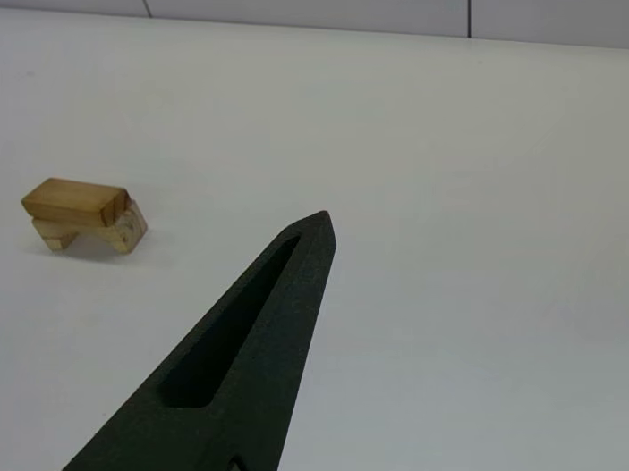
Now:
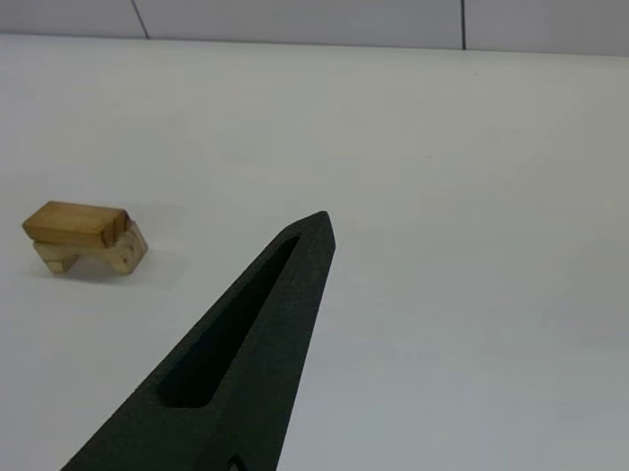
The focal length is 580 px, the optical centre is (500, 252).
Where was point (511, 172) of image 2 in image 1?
[514, 163]
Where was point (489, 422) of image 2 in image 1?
[489, 411]
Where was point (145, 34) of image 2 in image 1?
[147, 12]
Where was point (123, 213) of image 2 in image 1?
[124, 192]
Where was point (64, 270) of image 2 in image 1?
[63, 247]
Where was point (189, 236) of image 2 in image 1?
[189, 217]
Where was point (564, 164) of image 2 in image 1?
[567, 156]
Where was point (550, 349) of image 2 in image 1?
[551, 340]
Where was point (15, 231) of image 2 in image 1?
[15, 207]
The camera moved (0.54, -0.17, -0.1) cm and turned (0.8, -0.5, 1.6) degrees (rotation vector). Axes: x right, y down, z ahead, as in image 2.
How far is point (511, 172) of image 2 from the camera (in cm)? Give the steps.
Match in image 1: (514, 163)
Lens distortion: small
Corrected for the turn = (514, 163) rotated by (-0.8, 0.5, -1.6) degrees = (517, 171)
Shift in x = 517 - 511 = 6 px, too small to triangulate
Depth by eye ~ 53.4 cm
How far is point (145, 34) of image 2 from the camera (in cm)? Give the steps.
Match in image 1: (147, 12)
Lens distortion: small
Corrected for the turn = (147, 12) rotated by (-0.8, 0.5, -1.6) degrees = (149, 32)
Shift in x = 149 - 145 = 4 px, too small to triangulate
Depth by eye ~ 70.0 cm
